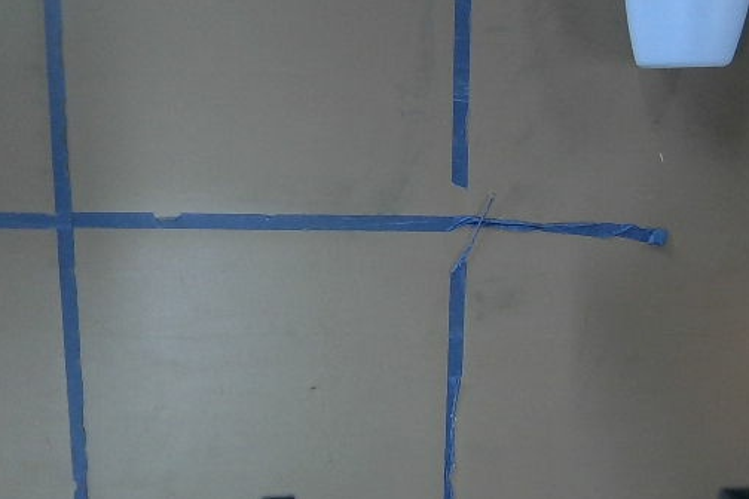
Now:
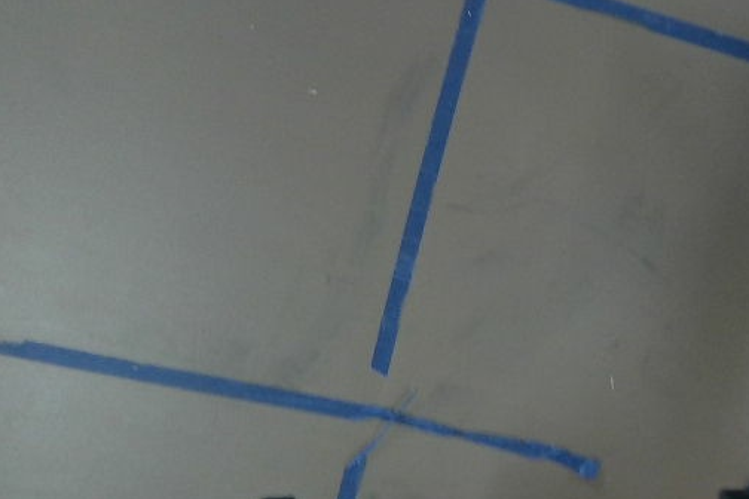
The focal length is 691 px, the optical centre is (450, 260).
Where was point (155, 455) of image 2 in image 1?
[297, 288]
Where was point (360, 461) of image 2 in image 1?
[461, 265]
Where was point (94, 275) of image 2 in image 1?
[220, 150]
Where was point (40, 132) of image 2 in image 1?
[157, 44]
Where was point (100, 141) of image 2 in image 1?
[202, 41]
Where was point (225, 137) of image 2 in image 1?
[296, 15]
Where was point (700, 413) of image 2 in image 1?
[748, 169]
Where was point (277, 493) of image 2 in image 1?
[399, 304]
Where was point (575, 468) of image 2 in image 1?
[646, 240]
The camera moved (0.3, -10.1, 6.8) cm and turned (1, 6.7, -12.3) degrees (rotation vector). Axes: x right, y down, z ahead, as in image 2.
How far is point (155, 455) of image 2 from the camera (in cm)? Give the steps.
Same point in image 1: (297, 288)
Lens distortion: small
Without the rotation = (297, 288) rotated by (-1, -6.7, 12.3) degrees = (206, 258)
Parallax in y = 258 - 455 = -197 px
Pixels from centre = 258 - 260 = -2 px
Depth = (focal length * move down - pixels from centre * move ahead) / parallax = (691 * (-10.1) - (-2) * 6.8) / (-197) = (-6979.1 - (-13.6)) / (-197) = -6965.5 / (-197) = 35.4 cm
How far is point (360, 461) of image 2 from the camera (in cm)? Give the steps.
Same point in image 1: (461, 265)
Lens distortion: small
Without the rotation = (461, 265) rotated by (-1, -6.7, 12.3) degrees = (378, 271)
Parallax in y = 271 - 461 = -190 px
Pixels from centre = 271 - 260 = 11 px
Depth = (focal length * move down - pixels from centre * move ahead) / parallax = (691 * (-10.1) - 11 * 6.8) / (-190) = (-6979.1 - 74.8) / (-190) = -7053.9 / (-190) = 37.1 cm
